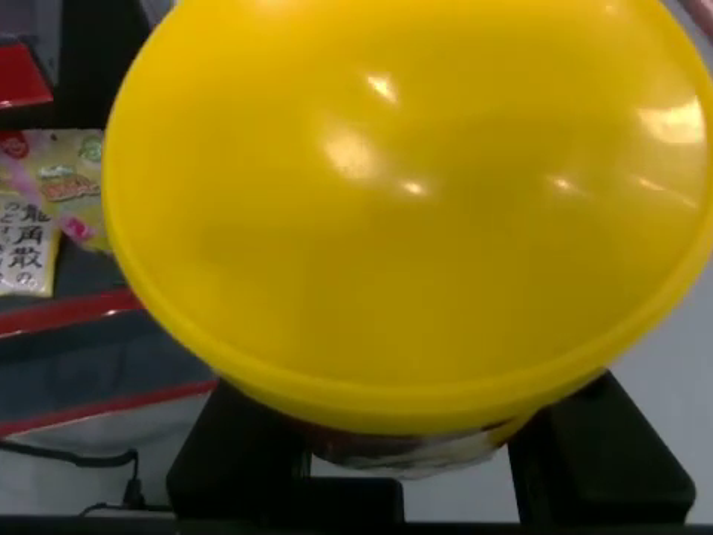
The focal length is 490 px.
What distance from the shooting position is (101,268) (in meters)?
0.73

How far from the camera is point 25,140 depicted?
23.84 inches

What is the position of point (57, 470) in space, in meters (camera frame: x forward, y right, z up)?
(1.065, -0.656, -0.445)

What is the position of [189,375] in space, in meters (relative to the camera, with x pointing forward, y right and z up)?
(1.076, -0.370, -0.239)

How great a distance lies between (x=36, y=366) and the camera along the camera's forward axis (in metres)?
1.07

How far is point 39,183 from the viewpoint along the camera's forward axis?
0.63m

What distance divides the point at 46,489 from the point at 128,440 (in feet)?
0.59

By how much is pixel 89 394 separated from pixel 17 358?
185 millimetres

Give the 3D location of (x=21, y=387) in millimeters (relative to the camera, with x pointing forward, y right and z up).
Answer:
(1052, -724, -259)

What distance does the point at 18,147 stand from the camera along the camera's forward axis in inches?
23.96

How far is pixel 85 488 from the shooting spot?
3.471 ft

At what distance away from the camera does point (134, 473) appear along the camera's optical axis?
107.8 centimetres

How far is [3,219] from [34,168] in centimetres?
17.5

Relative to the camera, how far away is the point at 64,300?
71.8 cm

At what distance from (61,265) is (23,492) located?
2.112 ft

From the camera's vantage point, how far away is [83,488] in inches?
41.64
